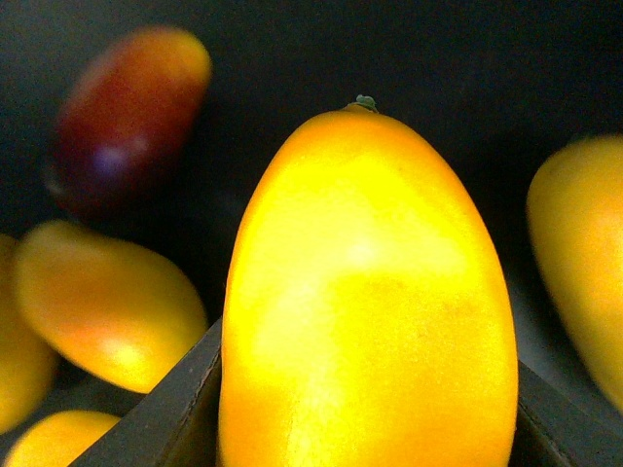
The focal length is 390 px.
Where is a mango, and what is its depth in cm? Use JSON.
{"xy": [362, 273], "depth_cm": 6.3}
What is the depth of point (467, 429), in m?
0.06
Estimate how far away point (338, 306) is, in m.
0.06
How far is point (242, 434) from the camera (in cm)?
6.2
